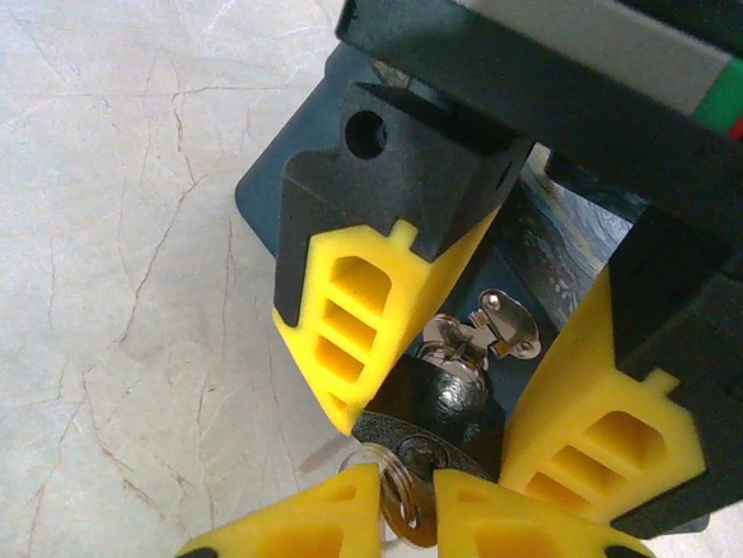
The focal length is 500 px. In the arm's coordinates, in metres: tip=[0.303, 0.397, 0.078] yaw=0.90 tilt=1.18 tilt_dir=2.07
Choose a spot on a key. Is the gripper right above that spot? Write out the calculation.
Key: pixel (405, 503)
Spot straight below the gripper: (409, 496)
Gap right in the picture ≈ -0.002 m
Gap up in the picture ≈ -0.002 m
Picture right, in the arm's axes = (cos(yaw), sin(yaw)) = (cos(0.90), sin(0.90)) = (0.622, 0.783)
Picture up, in the arm's axes = (-sin(yaw), cos(yaw)) = (-0.783, 0.622)
Move = gap right × picture right + gap up × picture up = -0.002 × (0.622, 0.783) + (-0.002) × (-0.783, 0.622) = (0.000, -0.003) m
Target = tip + move = (0.303, 0.397) + (0.000, -0.003) = (0.303, 0.394) m
Distance to move = √(0.000² + (-0.003)²) = 0.003 m
Lined up (within 0.02 m)? 0.003 < 0.02, so yes
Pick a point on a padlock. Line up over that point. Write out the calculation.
Padlock: pixel (439, 408)
Spot straight below the gripper: (409, 496)
Gap right in the picture ≈ 0.001 m
Gap up in the picture ≈ 0.015 m
Picture right, in the arm's axes = (cos(yaw), sin(yaw)) = (cos(0.90), sin(0.90)) = (0.622, 0.783)
Picture up, in the arm's axes = (-sin(yaw), cos(yaw)) = (-0.783, 0.622)
Move = gap right × picture right + gap up × picture up = 0.001 × (0.622, 0.783) + 0.015 × (-0.783, 0.622) = (-0.011, 0.010) m
Target = tip + move = (0.303, 0.397) + (-0.011, 0.010) = (0.292, 0.407) m
Distance to move = √((-0.011)² + 0.010²) = 0.015 m
Lined up already (within 0.02 m)? 0.015 < 0.02, so yes
